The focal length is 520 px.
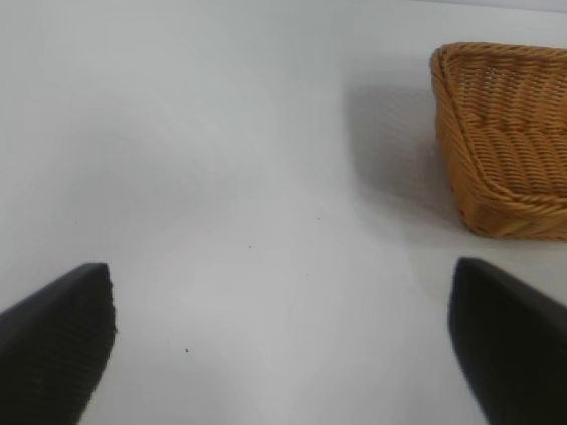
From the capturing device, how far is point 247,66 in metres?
0.572

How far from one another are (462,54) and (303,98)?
0.164 meters

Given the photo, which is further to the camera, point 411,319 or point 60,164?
point 60,164

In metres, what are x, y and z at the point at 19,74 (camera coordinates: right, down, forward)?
(-0.270, -0.141, 0.531)

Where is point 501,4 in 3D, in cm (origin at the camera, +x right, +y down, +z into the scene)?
(29.3, -28.1, 69.0)

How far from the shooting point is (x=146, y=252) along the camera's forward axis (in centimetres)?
42.0

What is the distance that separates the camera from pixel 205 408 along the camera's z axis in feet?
1.159

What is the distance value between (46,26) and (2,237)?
284 mm

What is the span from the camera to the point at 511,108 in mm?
523

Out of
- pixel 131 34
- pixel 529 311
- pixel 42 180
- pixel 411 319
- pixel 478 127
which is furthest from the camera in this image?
pixel 131 34

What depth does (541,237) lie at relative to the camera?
0.439m

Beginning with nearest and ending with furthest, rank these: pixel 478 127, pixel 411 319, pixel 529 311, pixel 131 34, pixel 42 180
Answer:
pixel 529 311, pixel 411 319, pixel 42 180, pixel 478 127, pixel 131 34

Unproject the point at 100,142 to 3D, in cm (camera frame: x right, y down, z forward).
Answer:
(-17.2, -6.6, 48.6)

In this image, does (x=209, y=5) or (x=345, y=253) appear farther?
(x=209, y=5)

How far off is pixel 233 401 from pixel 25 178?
265 millimetres

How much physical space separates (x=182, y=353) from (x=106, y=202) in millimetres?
153

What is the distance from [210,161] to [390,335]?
0.223 meters

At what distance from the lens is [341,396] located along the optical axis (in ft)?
1.199

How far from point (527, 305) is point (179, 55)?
1.766ft

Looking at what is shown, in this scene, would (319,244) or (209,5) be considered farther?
(209,5)

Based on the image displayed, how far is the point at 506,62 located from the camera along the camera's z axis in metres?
0.491

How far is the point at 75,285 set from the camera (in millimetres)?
106

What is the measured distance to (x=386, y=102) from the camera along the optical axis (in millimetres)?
555
